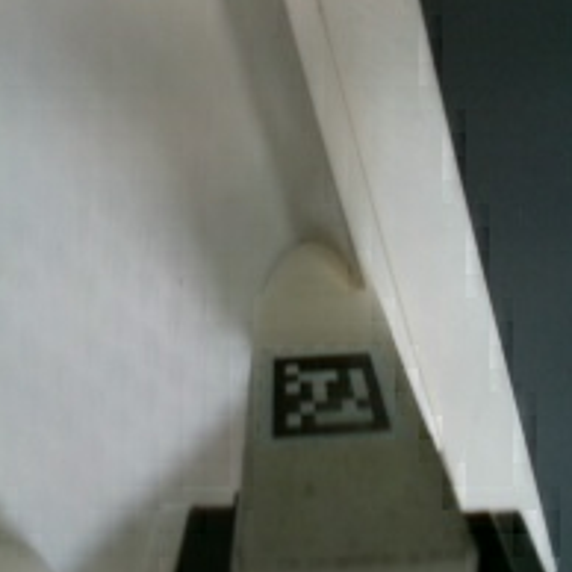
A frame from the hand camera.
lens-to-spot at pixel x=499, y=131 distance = 14.0 centimetres.
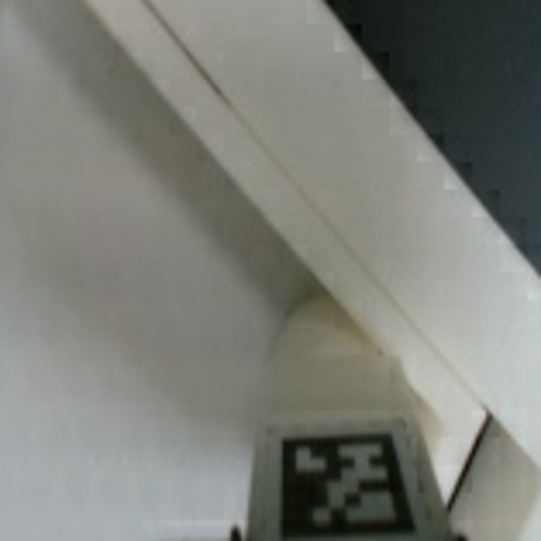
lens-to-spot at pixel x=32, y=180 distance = 14.6 centimetres.
